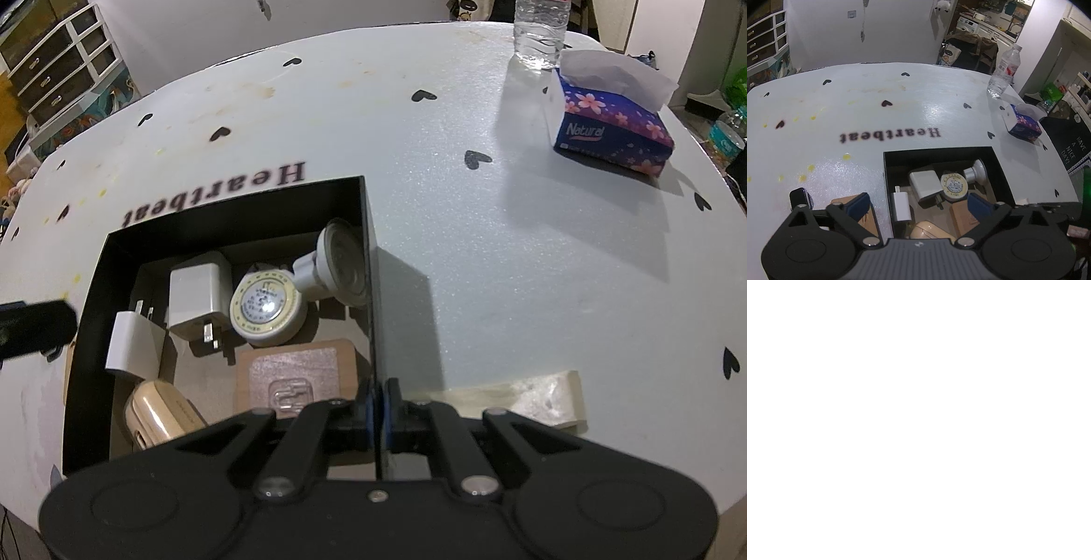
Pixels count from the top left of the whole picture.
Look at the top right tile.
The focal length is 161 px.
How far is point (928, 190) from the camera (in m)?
0.25
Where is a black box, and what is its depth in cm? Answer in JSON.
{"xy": [938, 149], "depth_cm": 25.6}
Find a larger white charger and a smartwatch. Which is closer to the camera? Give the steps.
Larger white charger: at (924, 184), depth ~ 25.8 cm
Smartwatch: at (799, 196), depth ~ 21.4 cm
Depths: 21.4 < 25.8
Answer: smartwatch
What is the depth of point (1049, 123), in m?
1.25
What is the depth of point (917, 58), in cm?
107.2
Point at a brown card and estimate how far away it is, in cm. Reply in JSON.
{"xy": [962, 215], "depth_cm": 25.2}
